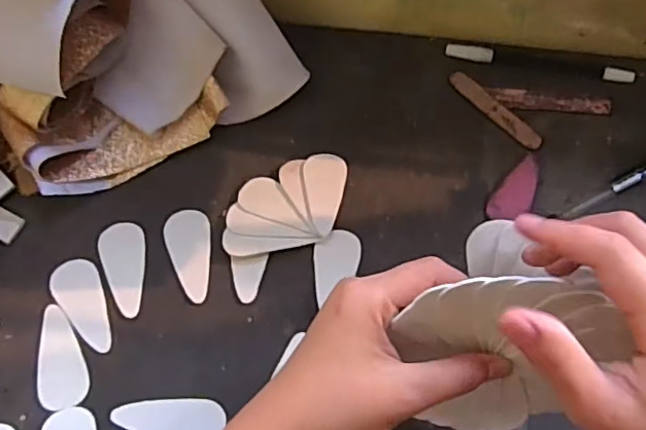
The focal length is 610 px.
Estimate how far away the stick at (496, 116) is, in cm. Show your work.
Opposite edges: (451, 74), (539, 147)
Real size ≈ 9.0 cm
Size in pixels = √((539 - 451)² + (147 - 74)²) = 114 px
Distance from the camera = focal length · real size / size in pixels = 610 · 9.0 / 114 = 48.2 cm
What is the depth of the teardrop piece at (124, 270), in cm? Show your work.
Opposite edges: (126, 221), (126, 318)
Real size ≈ 6.7 cm
Size in pixels = 318 - 221 = 97 px
Distance from the camera = focal length · real size / size in pixels = 610 · 6.7 / 97 = 42.1 cm
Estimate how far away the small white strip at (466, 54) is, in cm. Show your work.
Opposite edges: (444, 50), (493, 56)
Real size ≈ 4.0 cm
Size in pixels = √((493 - 444)² + (56 - 50)²) = 49 px
Distance from the camera = focal length · real size / size in pixels = 610 · 4.0 / 49 = 49.8 cm
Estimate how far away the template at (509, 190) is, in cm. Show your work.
Opposite edges: (536, 159), (488, 218)
Real size ≈ 5.6 cm
Size in pixels = √((536 - 488)² + (218 - 159)²) = 76 px
Distance from the camera = focal length · real size / size in pixels = 610 · 5.6 / 76 = 44.9 cm
